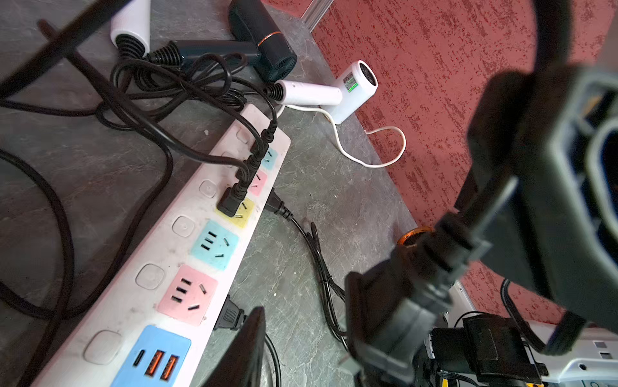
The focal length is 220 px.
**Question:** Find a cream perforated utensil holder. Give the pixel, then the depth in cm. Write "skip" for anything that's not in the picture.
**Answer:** skip

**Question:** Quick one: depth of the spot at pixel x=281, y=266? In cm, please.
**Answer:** 27.0cm

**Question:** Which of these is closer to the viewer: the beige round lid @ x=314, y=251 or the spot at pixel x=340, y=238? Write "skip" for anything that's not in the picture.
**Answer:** skip

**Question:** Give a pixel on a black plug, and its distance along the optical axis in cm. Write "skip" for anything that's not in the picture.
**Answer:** x=230, y=204, 21.4cm

